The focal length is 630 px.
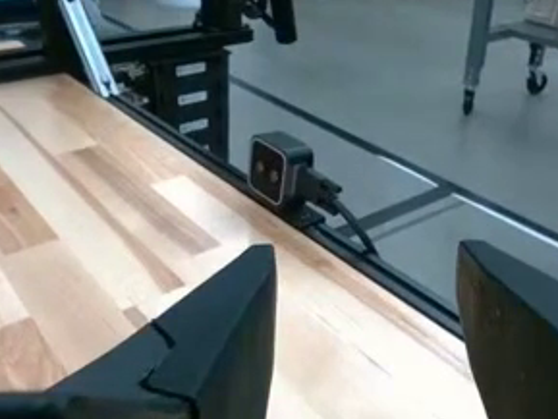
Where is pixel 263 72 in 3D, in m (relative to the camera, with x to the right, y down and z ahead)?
(-0.081, -0.759, 3.423)

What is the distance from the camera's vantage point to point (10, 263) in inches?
16.69

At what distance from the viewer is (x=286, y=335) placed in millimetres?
368

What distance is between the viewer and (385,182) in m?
2.320

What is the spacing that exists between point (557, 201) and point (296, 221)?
1.993 meters

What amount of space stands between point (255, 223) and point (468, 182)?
1990mm

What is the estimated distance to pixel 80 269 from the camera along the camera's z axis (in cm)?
42.1

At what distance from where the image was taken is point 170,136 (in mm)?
616

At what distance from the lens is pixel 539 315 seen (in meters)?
0.075

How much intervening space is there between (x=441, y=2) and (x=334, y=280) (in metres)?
5.099

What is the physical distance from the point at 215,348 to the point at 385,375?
288mm

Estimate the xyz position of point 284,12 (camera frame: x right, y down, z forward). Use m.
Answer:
(0.008, -0.264, 0.823)

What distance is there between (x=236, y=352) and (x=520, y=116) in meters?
3.112

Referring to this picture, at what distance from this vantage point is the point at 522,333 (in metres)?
0.079

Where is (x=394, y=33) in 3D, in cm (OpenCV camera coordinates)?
(79.5, -120.1, 416.8)

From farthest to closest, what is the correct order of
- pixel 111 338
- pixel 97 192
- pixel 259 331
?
pixel 97 192, pixel 111 338, pixel 259 331

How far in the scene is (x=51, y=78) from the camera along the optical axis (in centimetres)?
76.4

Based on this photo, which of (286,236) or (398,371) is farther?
(286,236)

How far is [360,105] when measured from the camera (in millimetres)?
3002

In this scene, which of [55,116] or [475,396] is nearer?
[475,396]

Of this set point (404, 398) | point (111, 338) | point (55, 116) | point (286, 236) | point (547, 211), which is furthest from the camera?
point (547, 211)

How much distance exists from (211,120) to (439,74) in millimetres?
2773

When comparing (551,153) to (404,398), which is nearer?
(404,398)
